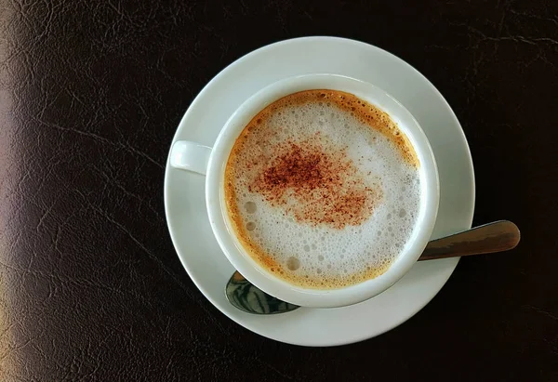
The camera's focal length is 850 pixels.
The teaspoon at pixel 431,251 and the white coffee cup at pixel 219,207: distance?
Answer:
About 10 centimetres
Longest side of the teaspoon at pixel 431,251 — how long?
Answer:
About 14 centimetres
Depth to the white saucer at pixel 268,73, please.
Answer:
About 41 centimetres
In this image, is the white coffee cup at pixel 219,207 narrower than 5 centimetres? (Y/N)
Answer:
N
